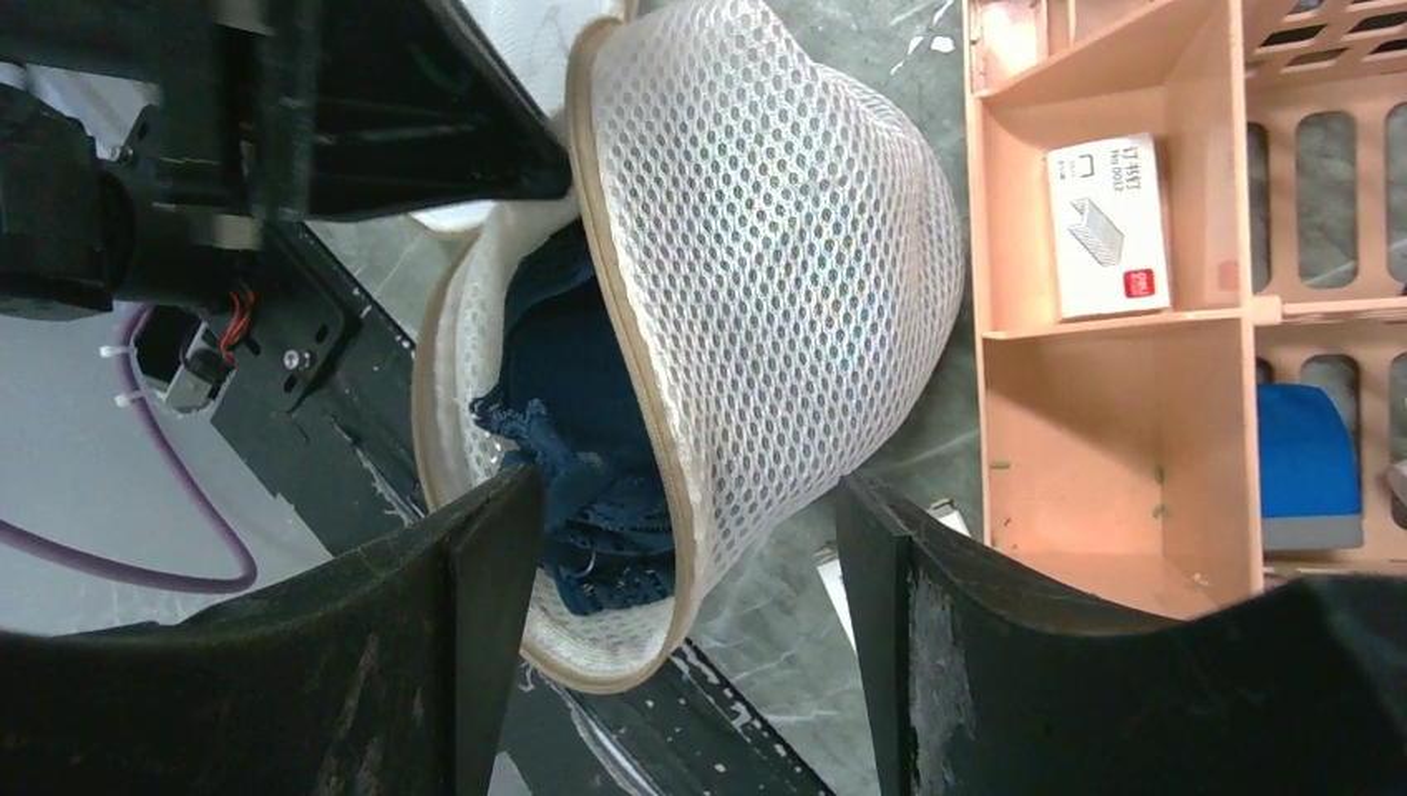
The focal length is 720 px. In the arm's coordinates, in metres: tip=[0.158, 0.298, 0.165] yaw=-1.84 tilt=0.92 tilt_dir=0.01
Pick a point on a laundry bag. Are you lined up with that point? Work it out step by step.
Laundry bag: pixel (764, 206)
Where the gripper would land if lowered vertically: (727, 473)
Offset right in the image ≈ 0.005 m
Offset up in the image ≈ 0.067 m
Image right, in the arm's axes = (cos(yaw), sin(yaw)) = (cos(-1.84), sin(-1.84)) = (-0.266, -0.964)
Image up, in the arm's axes = (-sin(yaw), cos(yaw)) = (0.964, -0.266)
Move = offset right · image right + offset up · image up = 0.005 · (-0.266, -0.964) + 0.067 · (0.964, -0.266) = (0.063, -0.023) m
Goal = tip + move = (0.158, 0.298) + (0.063, -0.023) = (0.221, 0.275) m
Length of the move = √(0.063² + (-0.023)²) = 0.067 m
Lined up (within 0.02 m)? 0.067 ≥ 0.02, so no
